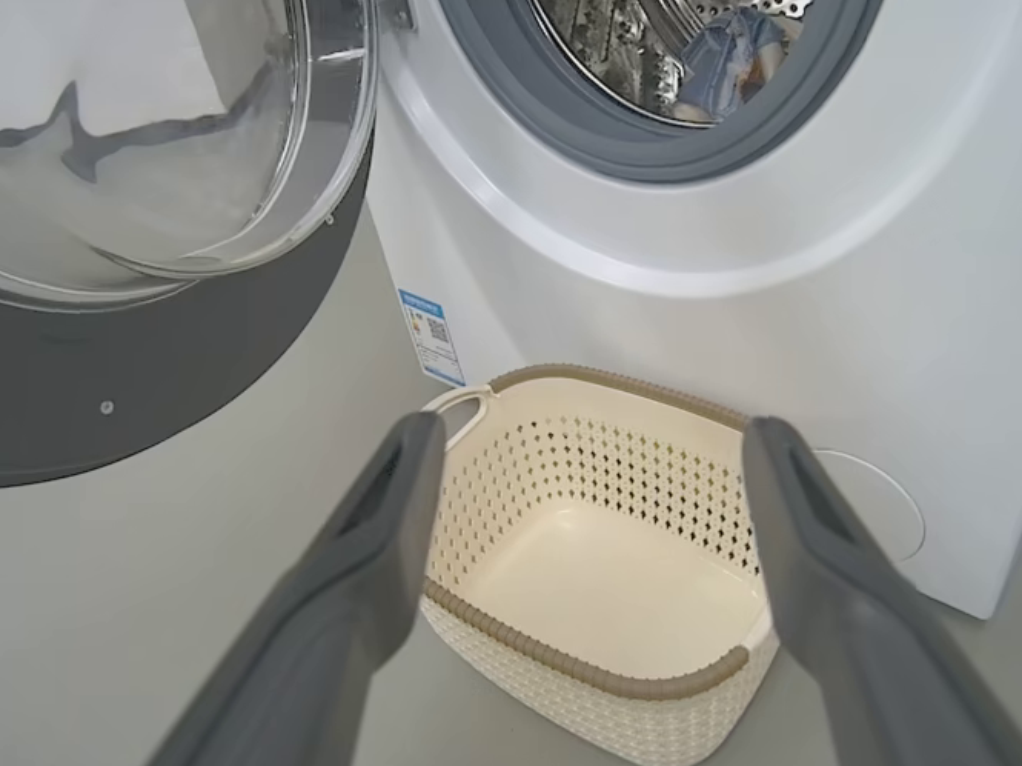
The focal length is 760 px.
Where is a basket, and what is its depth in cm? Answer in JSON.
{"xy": [595, 600], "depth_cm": 54.8}
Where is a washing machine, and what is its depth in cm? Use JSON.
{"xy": [712, 26], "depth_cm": 56.3}
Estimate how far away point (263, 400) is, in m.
0.798
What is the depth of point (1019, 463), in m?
0.401
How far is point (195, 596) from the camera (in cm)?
59.8
